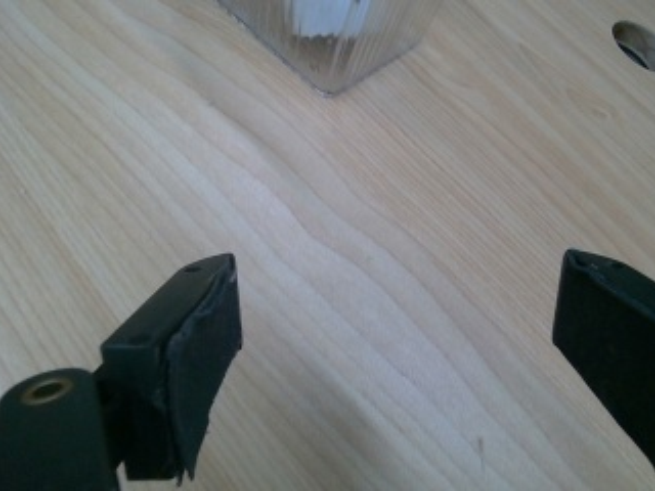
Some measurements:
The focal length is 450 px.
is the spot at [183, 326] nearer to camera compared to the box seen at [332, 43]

yes

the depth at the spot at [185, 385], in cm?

approx. 7.0 cm

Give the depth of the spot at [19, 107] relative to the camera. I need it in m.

approx. 0.167 m

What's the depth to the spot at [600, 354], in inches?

approx. 3.1 in

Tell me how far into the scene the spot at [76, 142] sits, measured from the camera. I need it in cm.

approx. 16.6 cm

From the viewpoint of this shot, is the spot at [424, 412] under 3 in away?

no

